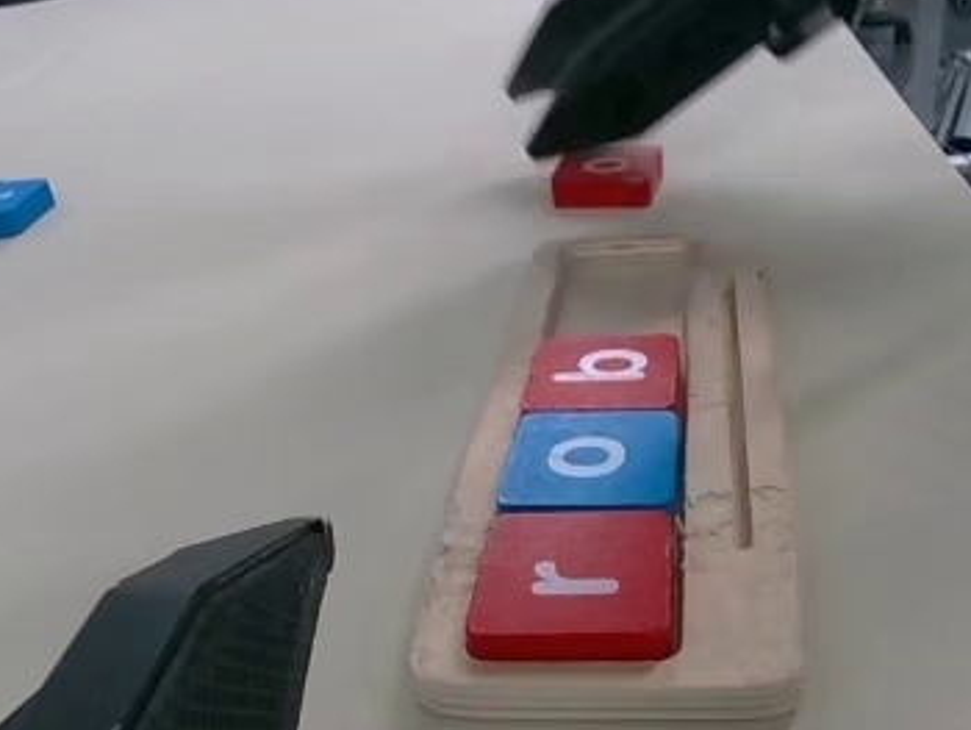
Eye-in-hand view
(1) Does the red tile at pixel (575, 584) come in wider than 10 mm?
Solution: yep
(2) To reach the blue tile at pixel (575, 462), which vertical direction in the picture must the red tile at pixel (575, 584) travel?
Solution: up
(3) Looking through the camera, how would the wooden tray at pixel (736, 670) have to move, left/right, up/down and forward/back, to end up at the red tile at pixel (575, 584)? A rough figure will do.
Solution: left 24 mm / up 12 mm / forward 11 mm
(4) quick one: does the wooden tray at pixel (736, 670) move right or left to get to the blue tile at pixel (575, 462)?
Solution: left
